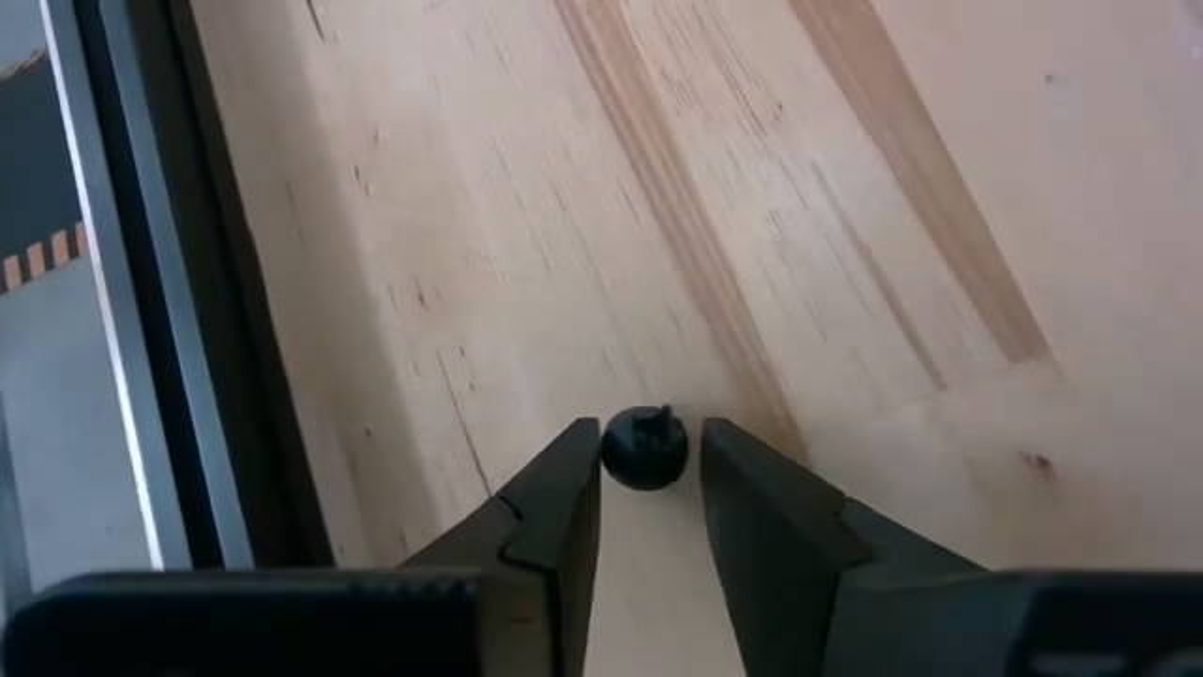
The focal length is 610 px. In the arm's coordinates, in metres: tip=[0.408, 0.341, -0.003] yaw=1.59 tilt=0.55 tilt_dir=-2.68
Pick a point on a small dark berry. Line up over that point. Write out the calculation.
Small dark berry: pixel (643, 448)
Spot straight below the gripper: (661, 450)
Gap right in the picture: about -0.002 m
Gap up in the picture: about 0.000 m
Picture right, in the arm's axes = (cos(yaw), sin(yaw)) = (cos(1.59), sin(1.59)) = (-0.019, 1.000)
Picture up, in the arm's axes = (-sin(yaw), cos(yaw)) = (-1.000, -0.019)
Move = gap right * picture right + gap up * picture up = -0.002 * (-0.019, 1.000) + 0.000 * (-1.000, -0.019) = (0.000, -0.002) m
Goal = tip + move = (0.408, 0.341) + (0.000, -0.002) = (0.408, 0.339) m
Length of the move = sqrt(0.000^2 + (-0.002)^2) = 0.002 m
Lined up to begin with (within 0.02 m)? 0.002 < 0.02, so yes
